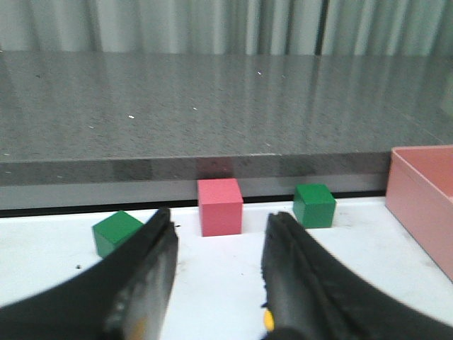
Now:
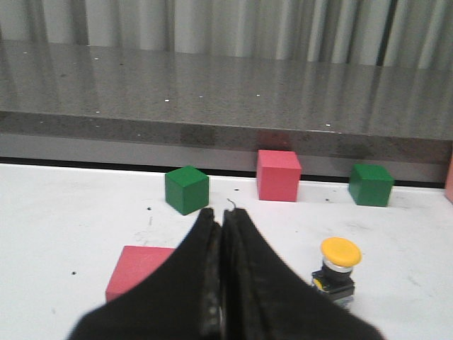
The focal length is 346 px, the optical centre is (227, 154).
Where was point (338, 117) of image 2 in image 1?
[278, 131]
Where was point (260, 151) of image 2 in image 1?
[199, 182]
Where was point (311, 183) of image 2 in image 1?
[256, 207]
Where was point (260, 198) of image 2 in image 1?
[203, 234]
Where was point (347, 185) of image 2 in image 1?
[291, 205]
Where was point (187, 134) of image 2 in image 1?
[116, 171]
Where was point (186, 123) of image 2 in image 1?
[114, 160]
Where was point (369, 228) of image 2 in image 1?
hidden
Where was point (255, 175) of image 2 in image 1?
[197, 205]
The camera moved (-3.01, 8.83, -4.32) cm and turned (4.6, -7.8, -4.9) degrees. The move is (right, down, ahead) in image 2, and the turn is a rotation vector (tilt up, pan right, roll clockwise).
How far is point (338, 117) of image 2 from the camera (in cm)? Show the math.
Same point in image 1: (278, 131)
Lens distortion: small
Corrected for the turn = (278, 131) rotated by (-4.6, 7.8, 4.9) degrees = (328, 165)
Disparity in y = 165 - 117 = 48 px
Pixels from centre = 165 - 154 = 11 px
Depth = (focal length · move down - pixels from centre · move ahead) / disparity = (346 · 8.83 - 11 · (-4.32)) / 48 = (3055.18 - (-47.52)) / 48 = 3102.7 / 48 = 64.6 cm
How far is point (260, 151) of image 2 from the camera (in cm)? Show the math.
Same point in image 1: (199, 182)
Lens distortion: small
Corrected for the turn = (199, 182) rotated by (-4.6, 7.8, 4.9) degrees = (243, 210)
Disparity in y = 210 - 151 = 59 px
Pixels from centre = 210 - 154 = 56 px
Depth = (focal length · move down - pixels from centre · move ahead) / disparity = (346 · 8.83 - 56 · (-4.32)) / 59 = (3055.18 - (-241.92)) / 59 = 3297.1 / 59 = 55.9 cm
